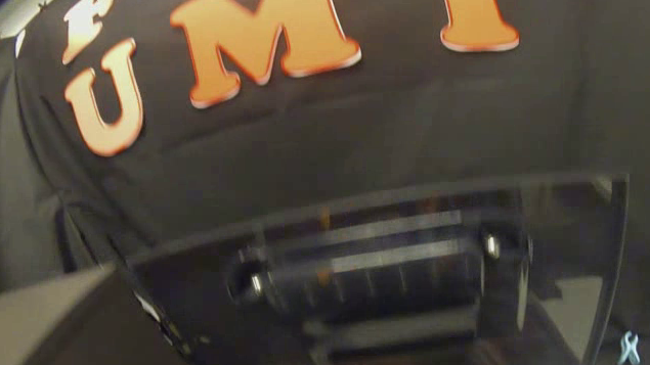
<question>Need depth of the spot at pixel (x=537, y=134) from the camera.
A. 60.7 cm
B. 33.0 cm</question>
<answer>A</answer>
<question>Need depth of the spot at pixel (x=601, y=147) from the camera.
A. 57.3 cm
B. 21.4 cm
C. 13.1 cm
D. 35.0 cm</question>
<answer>A</answer>
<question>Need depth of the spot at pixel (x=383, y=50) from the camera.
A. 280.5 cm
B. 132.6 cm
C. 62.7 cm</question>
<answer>C</answer>
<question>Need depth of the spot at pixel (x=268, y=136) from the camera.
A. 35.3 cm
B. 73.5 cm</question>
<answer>B</answer>
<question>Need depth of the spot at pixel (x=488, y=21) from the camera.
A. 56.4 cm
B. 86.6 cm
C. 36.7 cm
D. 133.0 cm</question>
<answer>A</answer>
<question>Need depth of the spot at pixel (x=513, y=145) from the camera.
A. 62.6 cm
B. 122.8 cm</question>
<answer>A</answer>
